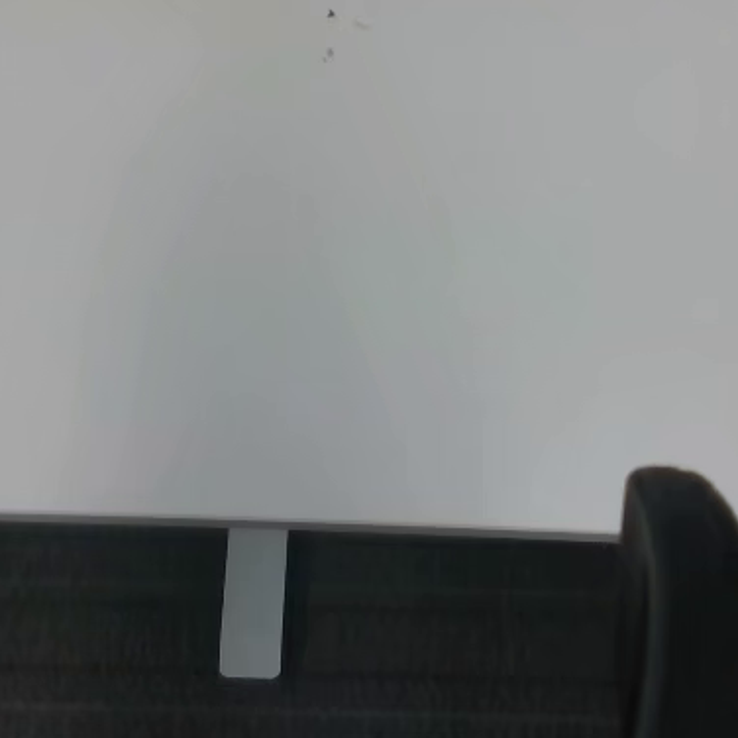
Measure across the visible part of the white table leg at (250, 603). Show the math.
Actual size ≈ 6.3 cm
Edge pixels: (224, 602), (283, 605)
Apparent size = √((283 - 224)² + (605 - 602)²) = 59 px
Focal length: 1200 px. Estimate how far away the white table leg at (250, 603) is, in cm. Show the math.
Distance from the camera = focal length × actual size / apparent size = 1200 × 6.3 / 59 = 128.1 cm
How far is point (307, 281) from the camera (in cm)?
51.0
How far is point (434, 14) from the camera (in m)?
0.561
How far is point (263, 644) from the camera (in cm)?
127.3
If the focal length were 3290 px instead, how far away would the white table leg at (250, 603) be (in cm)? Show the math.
Distance from the camera = focal length × actual size / apparent size = 3290 × 6.3 / 59 = 351.3 cm
